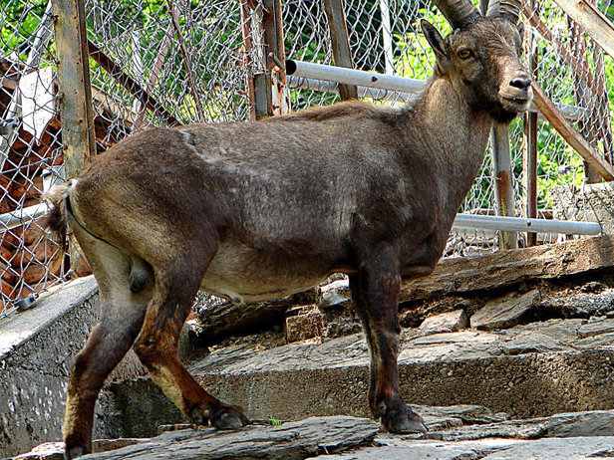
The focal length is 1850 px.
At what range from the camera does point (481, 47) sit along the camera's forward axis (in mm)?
9497

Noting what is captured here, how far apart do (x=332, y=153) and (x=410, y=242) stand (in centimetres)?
57

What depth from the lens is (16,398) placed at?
28.4ft

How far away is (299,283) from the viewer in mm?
8682

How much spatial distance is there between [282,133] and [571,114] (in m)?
6.00

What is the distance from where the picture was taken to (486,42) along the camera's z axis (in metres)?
9.49

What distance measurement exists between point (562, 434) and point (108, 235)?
84.7 inches

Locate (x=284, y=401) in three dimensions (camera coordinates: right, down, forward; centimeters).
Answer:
(-12, 91, 981)

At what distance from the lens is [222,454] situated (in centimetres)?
652

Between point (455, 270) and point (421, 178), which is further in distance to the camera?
point (455, 270)

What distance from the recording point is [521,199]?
15379mm

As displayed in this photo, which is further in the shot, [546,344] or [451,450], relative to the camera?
[546,344]

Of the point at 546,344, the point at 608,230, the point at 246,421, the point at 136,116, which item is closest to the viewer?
the point at 246,421

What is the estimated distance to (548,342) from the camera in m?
9.46

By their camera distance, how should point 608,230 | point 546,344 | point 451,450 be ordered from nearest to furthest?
1. point 451,450
2. point 546,344
3. point 608,230

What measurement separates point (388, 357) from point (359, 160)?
1.13 m

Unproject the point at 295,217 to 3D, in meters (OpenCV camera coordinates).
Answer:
(-0.05, -0.06, 8.45)

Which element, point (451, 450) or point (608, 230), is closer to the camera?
point (451, 450)

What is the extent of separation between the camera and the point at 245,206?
8.26 m

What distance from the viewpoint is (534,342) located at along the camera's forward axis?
946 centimetres

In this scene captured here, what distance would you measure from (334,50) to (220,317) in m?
2.47

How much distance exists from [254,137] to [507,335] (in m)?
2.16

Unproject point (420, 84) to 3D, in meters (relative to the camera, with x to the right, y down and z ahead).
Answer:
(0.76, -0.98, 12.48)
